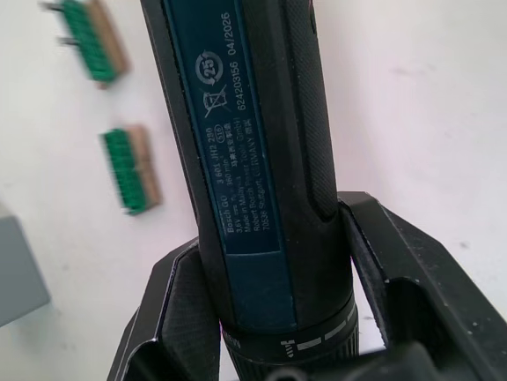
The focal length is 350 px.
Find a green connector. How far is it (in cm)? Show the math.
Location: (117, 140)
Edge pixels: (113, 129), (139, 213)
Span in pixels = sqrt((139 - 113)**2 + (213 - 129)**2) = 88 px
True span ~ 4.4 cm
Depth = focal length * true span / span in pixels = 350 * 4.4 / 88 = 17.5 cm
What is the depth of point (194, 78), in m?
0.064
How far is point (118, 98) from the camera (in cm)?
18.6
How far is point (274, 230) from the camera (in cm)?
7.0
